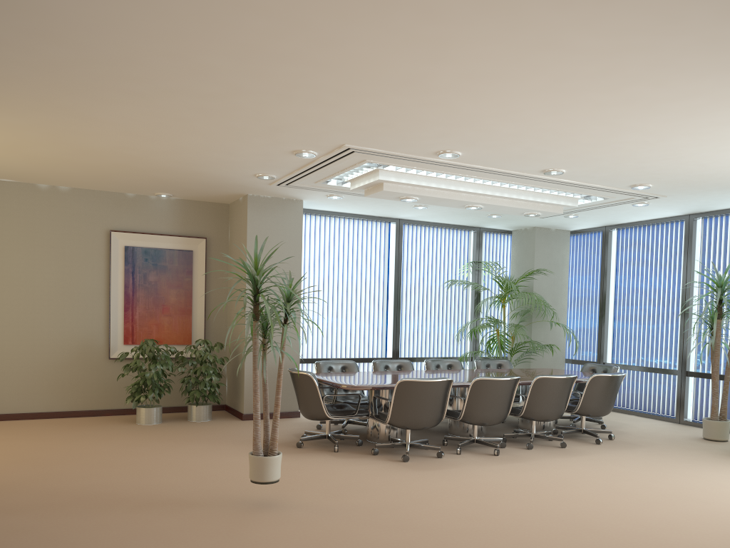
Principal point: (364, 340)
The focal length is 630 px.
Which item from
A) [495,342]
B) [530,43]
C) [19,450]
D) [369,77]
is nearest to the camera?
[530,43]

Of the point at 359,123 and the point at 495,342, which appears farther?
the point at 495,342

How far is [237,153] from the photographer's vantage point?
625cm

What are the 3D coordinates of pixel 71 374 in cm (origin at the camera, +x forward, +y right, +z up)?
(837, -391, -44)

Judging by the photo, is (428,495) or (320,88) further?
(428,495)

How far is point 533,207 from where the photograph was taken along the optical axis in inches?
313

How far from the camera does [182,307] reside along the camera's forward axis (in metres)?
8.94

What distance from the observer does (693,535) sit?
14.4ft

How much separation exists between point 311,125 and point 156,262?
14.3ft

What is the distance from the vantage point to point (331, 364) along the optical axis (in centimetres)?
826

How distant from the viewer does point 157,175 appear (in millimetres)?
7394

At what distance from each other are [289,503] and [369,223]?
6.12m

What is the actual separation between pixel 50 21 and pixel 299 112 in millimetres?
1895

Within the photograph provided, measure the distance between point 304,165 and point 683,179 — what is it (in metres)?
4.12

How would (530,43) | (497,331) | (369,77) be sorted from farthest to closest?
(497,331), (369,77), (530,43)

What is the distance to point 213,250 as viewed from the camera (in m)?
9.15

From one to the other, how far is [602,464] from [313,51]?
491 cm

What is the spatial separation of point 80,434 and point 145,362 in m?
1.38

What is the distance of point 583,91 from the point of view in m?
4.30

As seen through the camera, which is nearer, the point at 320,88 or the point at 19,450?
the point at 320,88

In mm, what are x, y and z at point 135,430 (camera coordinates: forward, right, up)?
(7617, -2777, -1086)

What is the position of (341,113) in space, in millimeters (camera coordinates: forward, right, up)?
(4897, -180, 1773)

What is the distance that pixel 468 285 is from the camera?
10220 mm
